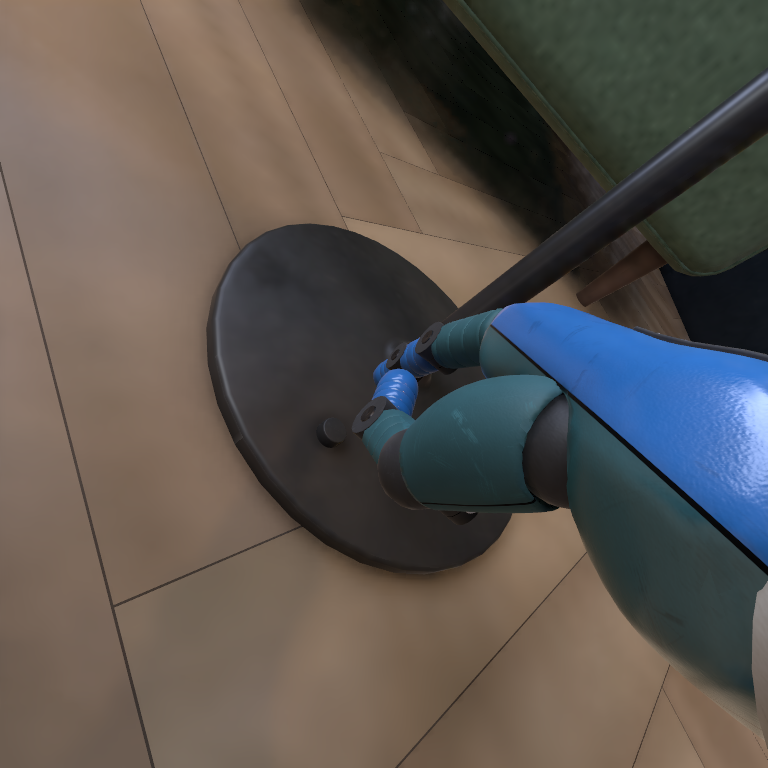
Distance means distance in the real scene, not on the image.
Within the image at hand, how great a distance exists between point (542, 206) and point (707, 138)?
2.500 feet

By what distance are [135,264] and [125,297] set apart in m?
0.03

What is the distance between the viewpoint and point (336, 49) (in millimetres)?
581

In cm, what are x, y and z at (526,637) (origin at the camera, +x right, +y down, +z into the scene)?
(9.8, 17.4, 30.1)

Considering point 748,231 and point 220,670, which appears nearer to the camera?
point 220,670

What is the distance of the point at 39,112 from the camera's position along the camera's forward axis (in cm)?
25.2

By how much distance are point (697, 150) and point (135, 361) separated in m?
0.28

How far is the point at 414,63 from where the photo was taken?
2.565ft

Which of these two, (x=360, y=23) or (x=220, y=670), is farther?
(x=360, y=23)

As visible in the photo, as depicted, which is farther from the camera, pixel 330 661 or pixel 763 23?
pixel 763 23

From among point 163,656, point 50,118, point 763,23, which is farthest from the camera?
point 763,23

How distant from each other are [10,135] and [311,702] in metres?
0.33

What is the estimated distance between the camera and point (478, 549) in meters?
0.29

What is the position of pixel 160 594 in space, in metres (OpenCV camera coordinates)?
(-0.092, 0.087, 0.182)

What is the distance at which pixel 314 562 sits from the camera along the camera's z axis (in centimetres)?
23.0

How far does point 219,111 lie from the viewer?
359 mm

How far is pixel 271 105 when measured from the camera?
0.41 meters

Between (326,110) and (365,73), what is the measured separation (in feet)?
0.61

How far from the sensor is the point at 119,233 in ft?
0.81

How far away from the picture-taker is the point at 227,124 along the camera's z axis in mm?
358

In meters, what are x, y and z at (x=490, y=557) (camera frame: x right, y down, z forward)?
(0.076, 0.124, 0.315)

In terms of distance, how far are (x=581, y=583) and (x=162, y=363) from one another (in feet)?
1.19

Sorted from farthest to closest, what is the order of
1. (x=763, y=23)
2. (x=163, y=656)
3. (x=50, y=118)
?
(x=763, y=23) > (x=50, y=118) > (x=163, y=656)
